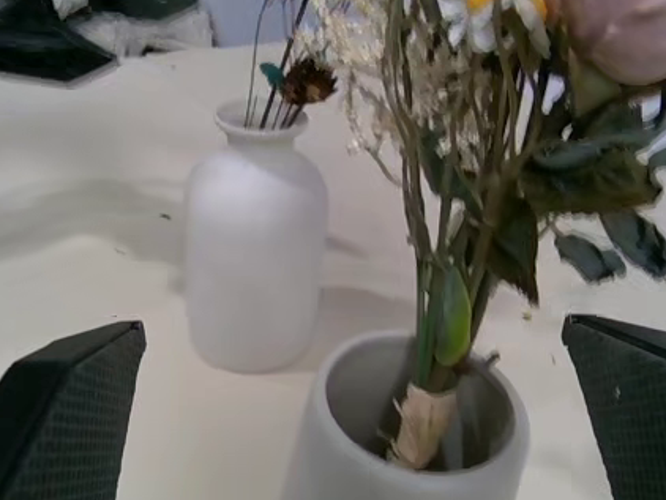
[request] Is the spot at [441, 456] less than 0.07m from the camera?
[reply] Nope
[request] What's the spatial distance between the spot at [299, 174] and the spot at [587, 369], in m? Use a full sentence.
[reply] The estimated distance from the spot at [587, 369] to the spot at [299, 174] is 0.22m.
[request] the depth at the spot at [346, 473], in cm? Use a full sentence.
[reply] Measured from the camera, the spot at [346, 473] is 15cm away.
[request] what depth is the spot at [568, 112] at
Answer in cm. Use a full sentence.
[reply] The spot at [568, 112] sits 13cm from the camera.
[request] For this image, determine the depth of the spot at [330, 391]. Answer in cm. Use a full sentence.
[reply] The distance between the lens and the spot at [330, 391] is 17cm.
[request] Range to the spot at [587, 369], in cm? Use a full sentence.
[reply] The spot at [587, 369] appears at a camera distance of 10cm.
